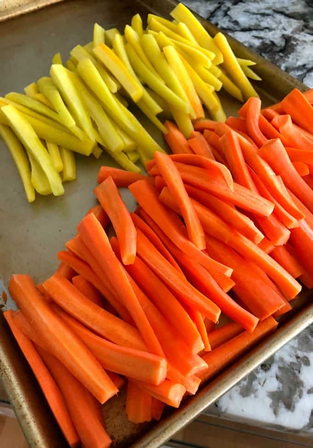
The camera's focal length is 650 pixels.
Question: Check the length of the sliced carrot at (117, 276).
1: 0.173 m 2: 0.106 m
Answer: 2

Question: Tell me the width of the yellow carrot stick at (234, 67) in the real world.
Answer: 0.013 m

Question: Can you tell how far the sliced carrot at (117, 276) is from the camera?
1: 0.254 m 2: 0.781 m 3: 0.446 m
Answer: 3

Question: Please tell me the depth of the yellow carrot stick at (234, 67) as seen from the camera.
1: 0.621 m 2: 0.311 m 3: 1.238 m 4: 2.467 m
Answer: 1

